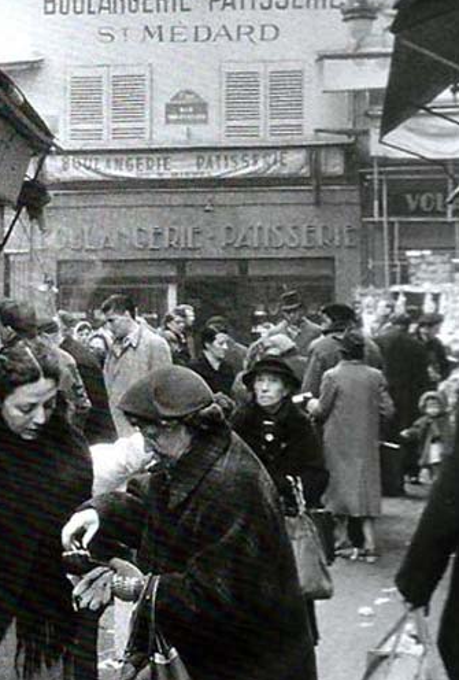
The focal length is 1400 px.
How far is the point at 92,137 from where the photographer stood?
1082 inches

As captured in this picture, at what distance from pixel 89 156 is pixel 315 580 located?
21312 mm

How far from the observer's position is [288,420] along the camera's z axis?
7.39m

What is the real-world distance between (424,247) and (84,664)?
825 inches

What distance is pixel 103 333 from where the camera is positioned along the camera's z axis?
14.3 m

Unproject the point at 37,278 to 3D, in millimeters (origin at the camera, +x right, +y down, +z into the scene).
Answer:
(-3479, -1104, 25305)

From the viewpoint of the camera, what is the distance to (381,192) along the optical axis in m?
26.3

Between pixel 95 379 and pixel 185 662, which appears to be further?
pixel 95 379

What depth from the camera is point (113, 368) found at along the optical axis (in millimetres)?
12074

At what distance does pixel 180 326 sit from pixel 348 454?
564 centimetres

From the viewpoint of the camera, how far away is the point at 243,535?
4.27 m

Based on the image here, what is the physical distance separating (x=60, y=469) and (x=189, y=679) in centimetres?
77

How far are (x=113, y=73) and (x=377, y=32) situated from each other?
5.23 metres

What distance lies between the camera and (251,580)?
4.27 meters

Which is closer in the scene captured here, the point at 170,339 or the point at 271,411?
the point at 271,411

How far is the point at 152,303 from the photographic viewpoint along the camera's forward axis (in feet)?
88.8

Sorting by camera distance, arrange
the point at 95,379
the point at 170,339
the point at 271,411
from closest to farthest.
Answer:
1. the point at 271,411
2. the point at 95,379
3. the point at 170,339

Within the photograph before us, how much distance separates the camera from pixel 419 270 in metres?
22.9

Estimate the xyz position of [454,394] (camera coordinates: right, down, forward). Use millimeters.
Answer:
(2253, 536, 14362)

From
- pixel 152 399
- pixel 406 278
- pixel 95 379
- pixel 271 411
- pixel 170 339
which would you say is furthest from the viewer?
pixel 406 278

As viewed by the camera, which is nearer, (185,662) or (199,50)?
(185,662)

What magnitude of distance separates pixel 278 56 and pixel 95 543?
77.7 feet

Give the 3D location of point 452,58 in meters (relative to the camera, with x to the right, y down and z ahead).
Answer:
(1.51, -1.91, 9.54)
